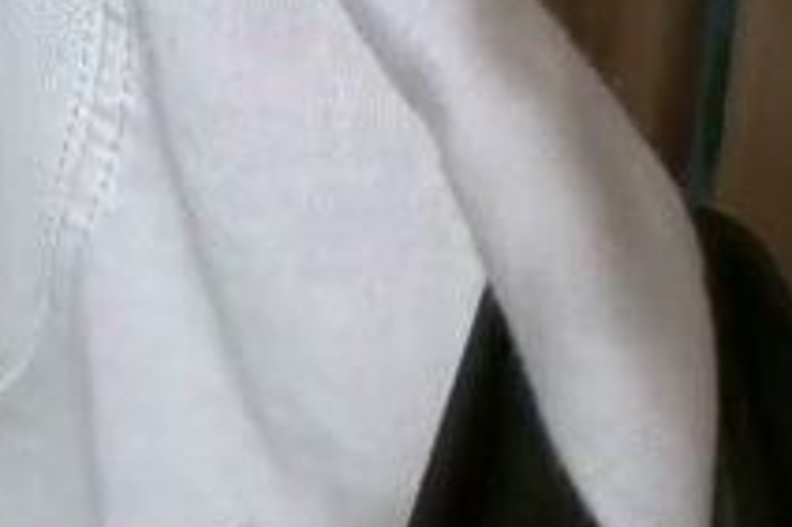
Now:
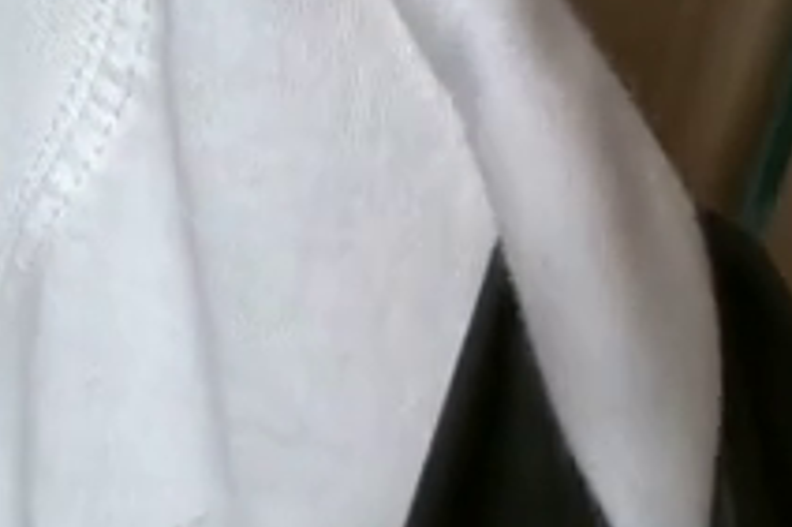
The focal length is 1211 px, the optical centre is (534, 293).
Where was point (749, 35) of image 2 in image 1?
[651, 75]
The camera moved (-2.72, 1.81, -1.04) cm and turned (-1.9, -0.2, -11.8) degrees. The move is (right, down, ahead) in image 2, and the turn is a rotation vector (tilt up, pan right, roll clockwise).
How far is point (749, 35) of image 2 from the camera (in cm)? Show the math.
Same point in image 1: (651, 75)
Lens distortion: small
Without the rotation = (651, 75) rotated by (1.9, 0.2, 11.8) degrees = (703, 63)
Shift in x = 703 − 749 = -46 px
Pixels from centre = 703 − 534 = 169 px
Depth = (focal length × move right − pixels from centre × move ahead) ÷ shift = (1211 × (-2.72) − 169 × (-1.04)) ÷ (-46) = (-3293.92 − (-175.76)) ÷ (-46) = -3118.16 ÷ (-46) = 67.8 cm
